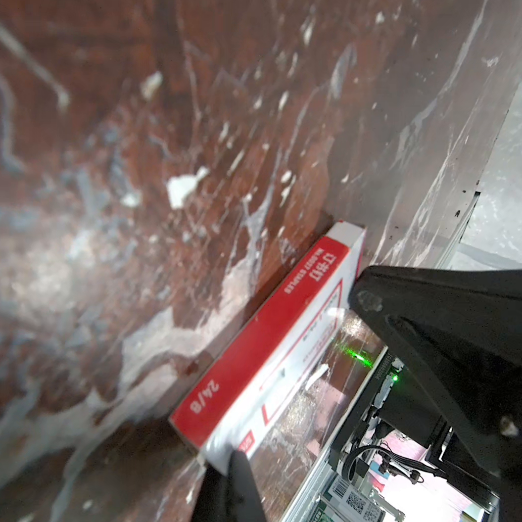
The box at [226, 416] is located 1.1 inches from the end effector's fingertips.
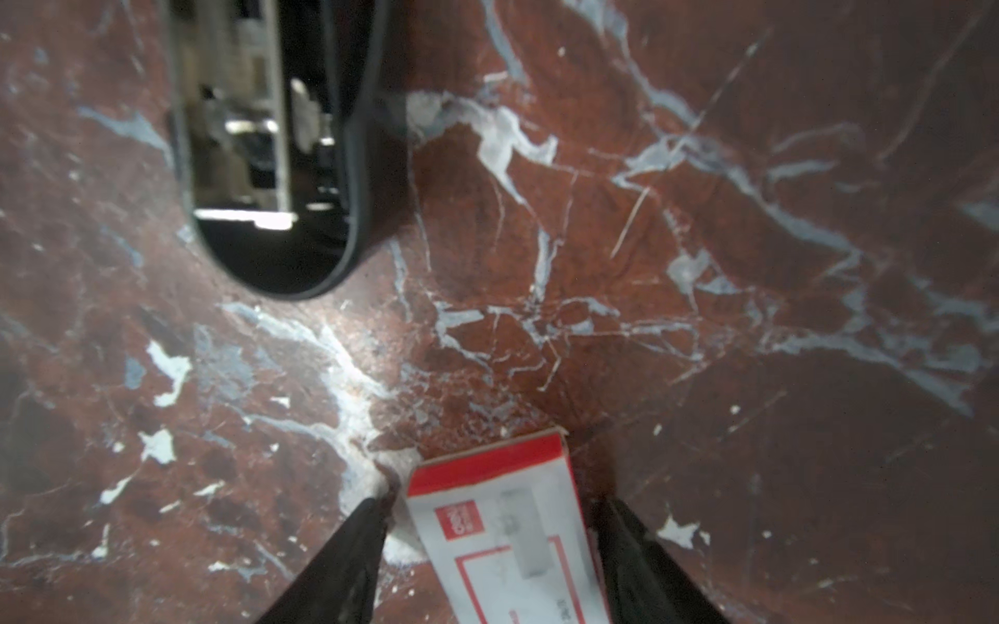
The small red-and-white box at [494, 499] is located 0.7 inches from the end effector's fingertips.
